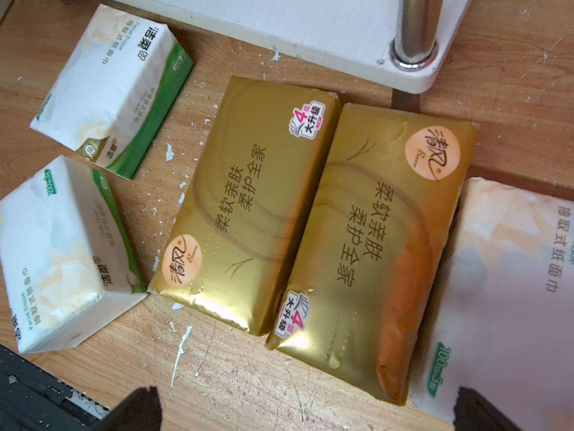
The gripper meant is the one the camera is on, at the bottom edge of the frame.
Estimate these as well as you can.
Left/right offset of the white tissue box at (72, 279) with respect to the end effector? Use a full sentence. I need to move sideways to line up with the white tissue box at (72, 279), and the move is 19.0 centimetres to the left.
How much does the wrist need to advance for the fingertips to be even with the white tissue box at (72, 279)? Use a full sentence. Measured along the approach axis, the fingertips are short of the white tissue box at (72, 279) by 13.2 centimetres.
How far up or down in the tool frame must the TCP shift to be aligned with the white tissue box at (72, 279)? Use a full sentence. For the arm to point straight at the white tissue box at (72, 279), its up/down shift in the gripper's own frame is 4.5 centimetres down.
